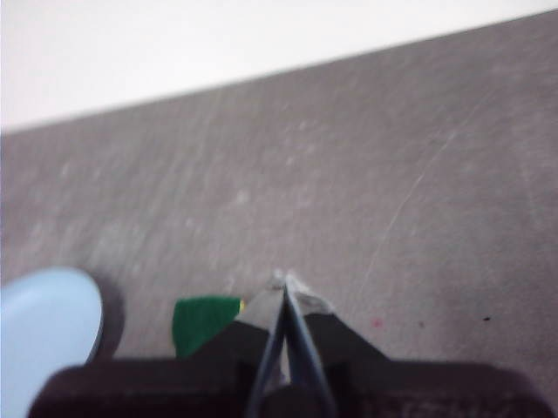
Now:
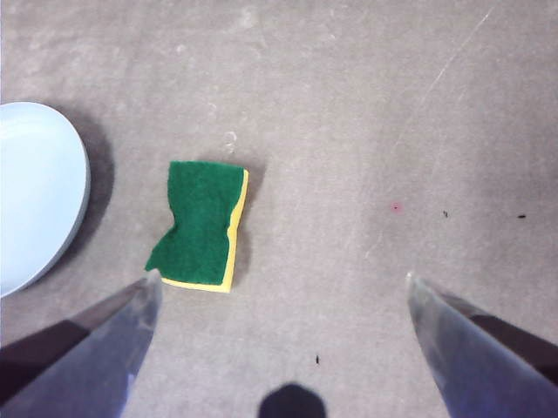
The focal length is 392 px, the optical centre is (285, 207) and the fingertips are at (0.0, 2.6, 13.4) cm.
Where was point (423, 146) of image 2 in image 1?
[391, 270]
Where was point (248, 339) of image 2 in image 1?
out of view
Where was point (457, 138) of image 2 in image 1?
[417, 262]
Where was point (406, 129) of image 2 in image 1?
[374, 260]
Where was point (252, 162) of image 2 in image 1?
[248, 298]
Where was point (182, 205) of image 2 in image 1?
[184, 337]
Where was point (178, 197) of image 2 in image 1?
[181, 330]
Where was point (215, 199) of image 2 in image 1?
[214, 327]
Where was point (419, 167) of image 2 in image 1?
[392, 287]
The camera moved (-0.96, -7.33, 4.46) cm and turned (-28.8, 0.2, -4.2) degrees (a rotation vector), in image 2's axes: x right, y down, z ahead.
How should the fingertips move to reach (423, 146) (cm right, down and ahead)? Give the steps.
Match in image 1: (391, 270)
Lens distortion: small
Corrected for the turn = (391, 270) rotated by (28.8, -0.2, 4.2) degrees = (397, 75)
Parallax in y = 75 - 146 = -71 px
Pixels from centre = 75 - 207 = -132 px
Depth = (focal length × move down - pixels from centre × move ahead) / parallax = (392 × (-7.33) - (-132) × 4.46) / (-71) = (-2873.36 - (-588.72)) / (-71) = -2284.64 / (-71) = 32.2 cm
Right of the camera = (x - centre x) × depth / focal length = (423 - 285) × 32.2 / 392 = 11.3 cm
Down from the camera = (y - centre y) × depth / focal length = (146 - 207) × 32.2 / 392 = -5.0 cm
From the fingertips = (right, down, depth) - fingertips = (11.3, -5.0, 32.2) - (0.0, 2.6, 13.4) = (11.3, -7.6, 18.8) cm
Would closing now pinch that exact spot? no
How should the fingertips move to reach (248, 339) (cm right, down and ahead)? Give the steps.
Match in image 1: out of view, so can't triangulate
Depth ≈ 31.2 cm
Right of the camera = (x - centre x) × depth / focal length = (248 - 285) × 31.2 / 392 = -2.9 cm
Down from the camera = (y - centre y) × depth / focal length = (339 - 207) × 31.2 / 392 = 10.5 cm
From the fingertips = (right, down, depth) - fingertips = (-2.9, 10.5, 31.2) - (0.0, 2.6, 13.4) = (-2.9, 7.9, 17.8) cm
Would closing now pinch that exact spot? no
